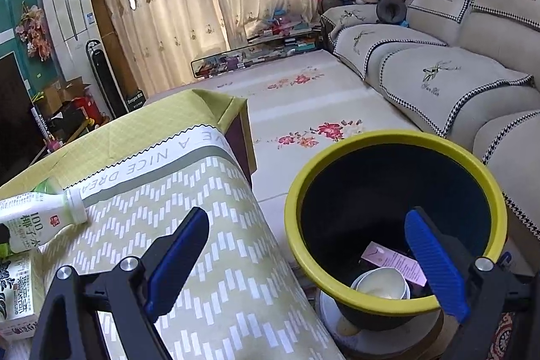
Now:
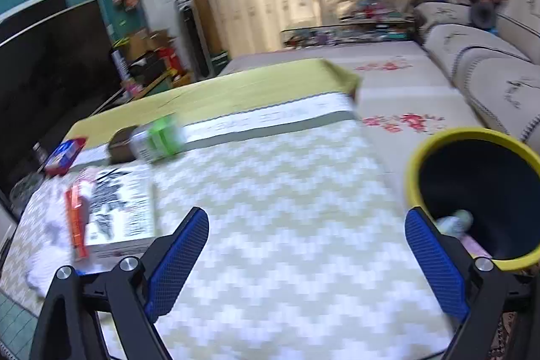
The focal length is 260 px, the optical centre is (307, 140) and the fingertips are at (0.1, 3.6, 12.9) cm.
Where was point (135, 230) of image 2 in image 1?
[22, 308]
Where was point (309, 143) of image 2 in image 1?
[166, 193]
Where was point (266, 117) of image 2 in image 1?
[132, 168]
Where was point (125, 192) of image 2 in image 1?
[13, 269]
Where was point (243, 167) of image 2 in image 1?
[106, 230]
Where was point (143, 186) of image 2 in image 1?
[26, 261]
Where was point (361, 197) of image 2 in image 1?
[209, 255]
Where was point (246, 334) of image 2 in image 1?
out of view
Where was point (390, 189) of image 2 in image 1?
[248, 237]
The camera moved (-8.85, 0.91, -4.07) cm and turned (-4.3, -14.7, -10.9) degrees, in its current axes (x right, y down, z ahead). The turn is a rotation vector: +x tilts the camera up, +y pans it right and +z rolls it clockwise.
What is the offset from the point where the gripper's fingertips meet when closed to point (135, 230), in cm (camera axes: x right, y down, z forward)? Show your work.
Same point in image 1: (22, 308)
Lens distortion: too large to triangulate
Estimated depth ~ 18.4 cm
Right of the camera ~ -15.2 cm
Down from the camera ~ 8.0 cm
Offset = (right, down, depth) - fingertips = (-15.2, 8.0, 18.4) - (0.1, 3.6, 12.9) = (-15.3, 4.4, 5.5) cm
Between the fingers? no
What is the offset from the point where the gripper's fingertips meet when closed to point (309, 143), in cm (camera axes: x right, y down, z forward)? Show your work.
Same point in image 1: (166, 193)
Lens distortion: too large to triangulate
Estimated depth ~ 30.4 cm
Right of the camera = (x - centre x) * depth / focal length = (309 - 307) * 30.4 / 260 = 0.2 cm
Down from the camera = (y - centre y) * depth / focal length = (143 - 140) * 30.4 / 260 = 0.4 cm
Offset = (right, down, depth) - fingertips = (0.2, 0.4, 30.4) - (0.1, 3.6, 12.9) = (0.1, -3.2, 17.5) cm
Between the fingers? no
